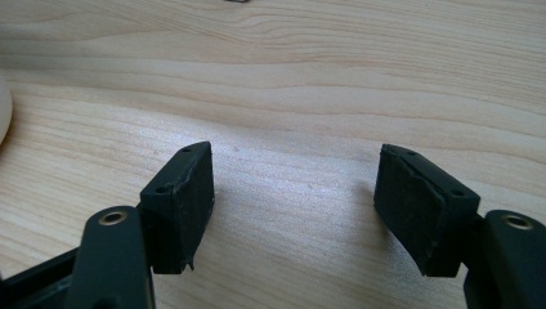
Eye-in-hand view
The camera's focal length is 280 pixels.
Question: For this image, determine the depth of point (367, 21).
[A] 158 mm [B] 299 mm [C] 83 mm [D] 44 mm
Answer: A

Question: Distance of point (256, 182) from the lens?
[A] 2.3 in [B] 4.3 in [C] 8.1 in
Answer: B

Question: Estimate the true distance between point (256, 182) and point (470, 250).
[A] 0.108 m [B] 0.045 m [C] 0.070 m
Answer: C

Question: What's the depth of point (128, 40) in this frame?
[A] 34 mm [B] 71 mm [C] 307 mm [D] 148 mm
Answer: D

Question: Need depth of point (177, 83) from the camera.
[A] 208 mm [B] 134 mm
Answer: B

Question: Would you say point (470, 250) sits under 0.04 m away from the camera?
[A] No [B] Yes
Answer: A

